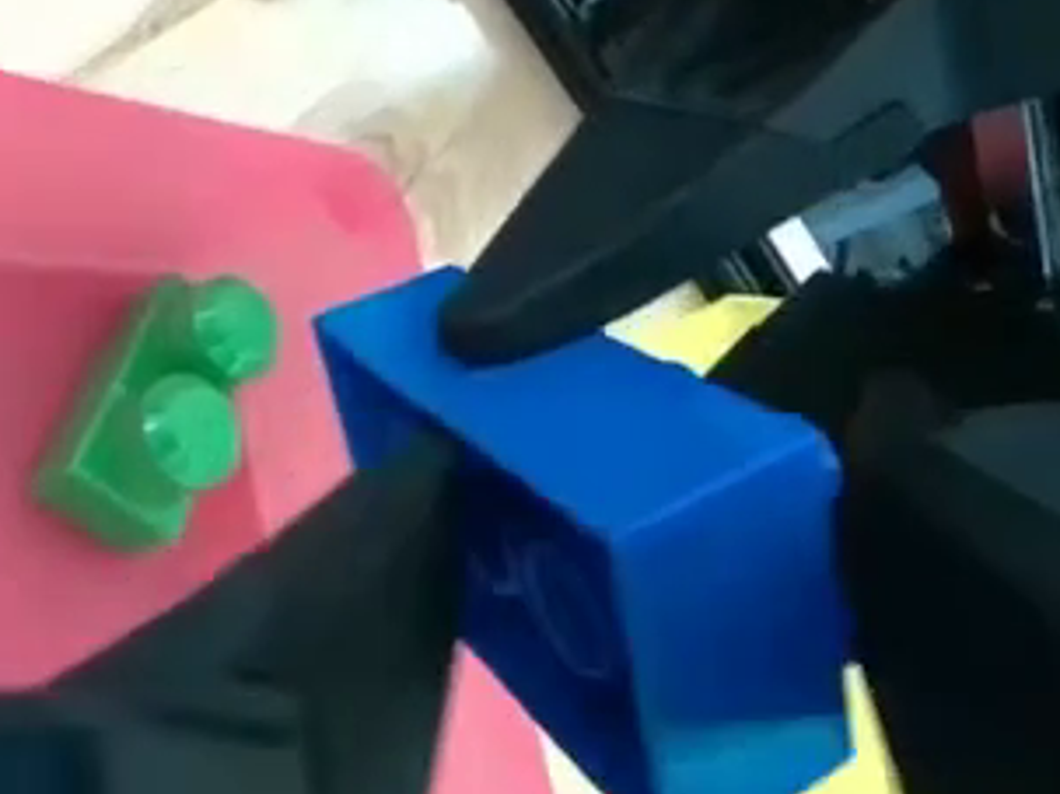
Seen from the reverse side of a transparent slide of this photo, which side of the green block seen at <145, 452> is the blue brick seen at <655, 620> on: left or right?
left

To guard the green block seen at <145, 452> against a sideways collision with the blue brick seen at <655, 620>, on which side of the green block seen at <145, 452> should a bumper go, right or left?
right

